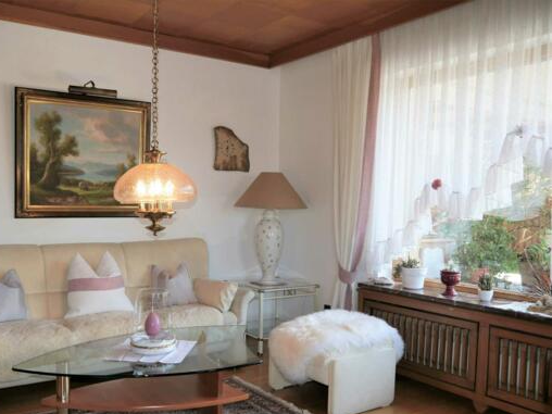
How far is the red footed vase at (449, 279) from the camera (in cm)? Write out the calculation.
Edge pixels: (451, 265), (451, 297)
Physical size ≈ 19.7 cm
Size in the image = 297 - 265 = 32 px
Focal length ≈ 520 px
Distance = focal length · physical size / size in the image = 520 · 19.7 / 32 = 320.1 cm
